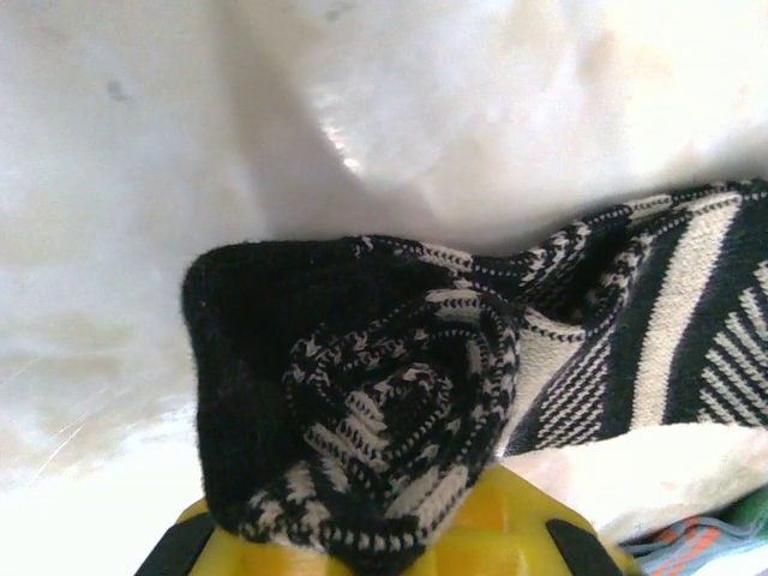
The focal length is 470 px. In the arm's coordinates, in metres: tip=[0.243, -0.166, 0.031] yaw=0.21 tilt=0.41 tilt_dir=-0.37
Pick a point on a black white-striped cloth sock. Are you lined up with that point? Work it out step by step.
Black white-striped cloth sock: at (397, 397)
Spot straight below the gripper: (348, 384)
Error right in the picture ~ 0.002 m
Error up in the picture ~ 0.023 m (measured parallel to the ground, though from here the point appears below the landing spot)
Picture right, in the arm's axes = (cos(yaw), sin(yaw)) = (cos(0.21), sin(0.21)) = (0.978, 0.208)
Picture up, in the arm's axes = (-sin(yaw), cos(yaw)) = (-0.208, 0.978)
Move = error right * picture right + error up * picture up = 0.002 * (0.978, 0.208) + 0.023 * (-0.208, 0.978) = (-0.003, 0.023) m
New position = tip + move = (0.243, -0.166) + (-0.003, 0.023) = (0.240, -0.143) m
Distance to move = sqrt((-0.003)**2 + 0.023**2) = 0.023 m
Lined up (within 0.02 m)? 0.023 >= 0.02, so no
